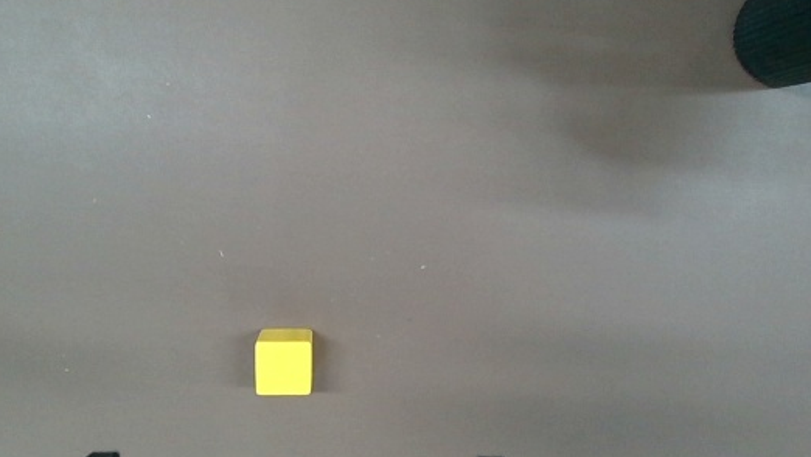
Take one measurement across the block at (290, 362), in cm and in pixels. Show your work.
Real span ≈ 5.3 cm
Edge pixels: (254, 362), (314, 362)
Span in the image = 314 - 254 = 60 px
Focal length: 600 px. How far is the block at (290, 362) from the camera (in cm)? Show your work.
Depth = focal length * real span / span in the image = 600 * 5.3 / 60 = 53.0 cm
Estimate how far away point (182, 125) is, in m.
0.55
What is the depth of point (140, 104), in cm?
55.2
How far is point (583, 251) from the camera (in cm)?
56.3
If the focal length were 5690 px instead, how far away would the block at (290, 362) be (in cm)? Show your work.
Depth = focal length * real span / span in the image = 5690 * 5.3 / 60 = 502.6 cm
